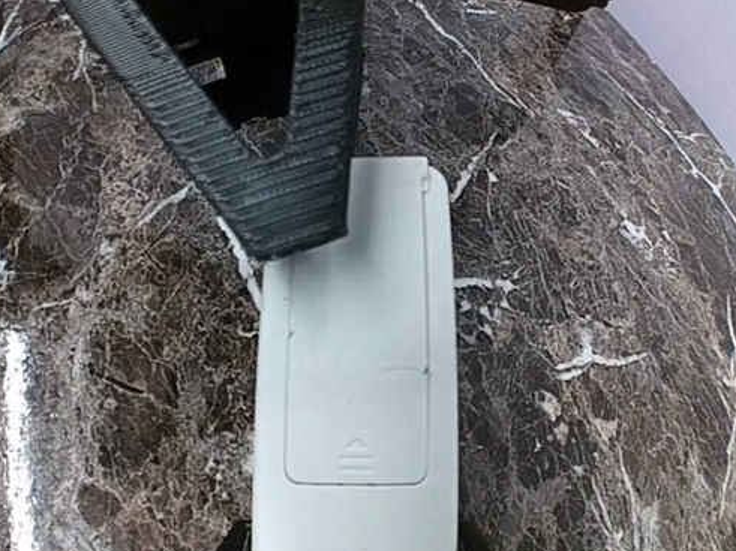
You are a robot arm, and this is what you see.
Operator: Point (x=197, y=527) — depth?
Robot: Point (x=197, y=527) sits about 16.4 centimeters away.
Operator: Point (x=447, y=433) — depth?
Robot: Point (x=447, y=433) sits about 8.3 centimeters away.
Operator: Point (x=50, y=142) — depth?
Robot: Point (x=50, y=142) sits about 23.7 centimeters away.
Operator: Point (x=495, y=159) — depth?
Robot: Point (x=495, y=159) sits about 31.7 centimeters away.
